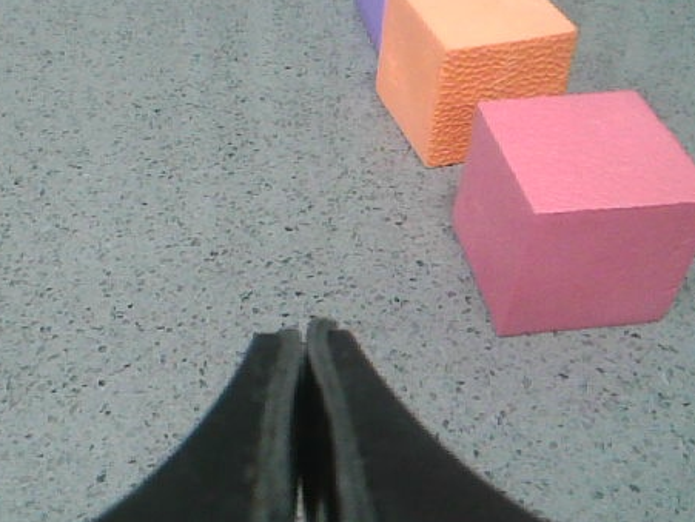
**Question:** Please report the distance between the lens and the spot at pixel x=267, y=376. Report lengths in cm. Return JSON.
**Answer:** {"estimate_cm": 10.2}

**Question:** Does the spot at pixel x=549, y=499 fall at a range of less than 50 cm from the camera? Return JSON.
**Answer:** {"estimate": true}

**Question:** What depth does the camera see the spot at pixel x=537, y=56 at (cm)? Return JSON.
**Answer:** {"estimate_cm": 30.4}

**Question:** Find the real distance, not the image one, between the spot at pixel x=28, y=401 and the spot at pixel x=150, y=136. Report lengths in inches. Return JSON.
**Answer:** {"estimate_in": 5.5}

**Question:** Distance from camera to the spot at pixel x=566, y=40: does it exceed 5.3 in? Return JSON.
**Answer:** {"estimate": true}

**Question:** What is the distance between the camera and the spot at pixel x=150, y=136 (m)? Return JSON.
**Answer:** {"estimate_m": 0.336}

